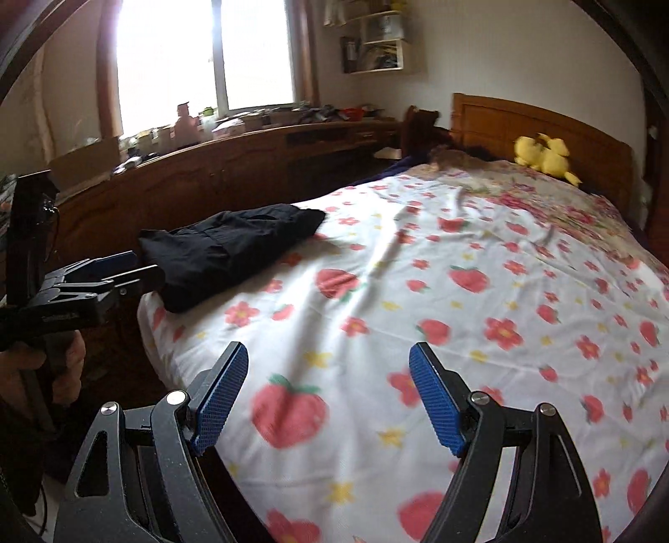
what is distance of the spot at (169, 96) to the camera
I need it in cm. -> Approximately 97.6cm.
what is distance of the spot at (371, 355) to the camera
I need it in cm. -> Approximately 28.1cm.
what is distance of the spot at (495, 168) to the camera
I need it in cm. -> Approximately 110.6cm.
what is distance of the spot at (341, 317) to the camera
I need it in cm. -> Approximately 33.3cm.
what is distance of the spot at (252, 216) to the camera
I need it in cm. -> Approximately 48.8cm.
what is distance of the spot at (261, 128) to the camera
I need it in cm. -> Approximately 128.2cm.
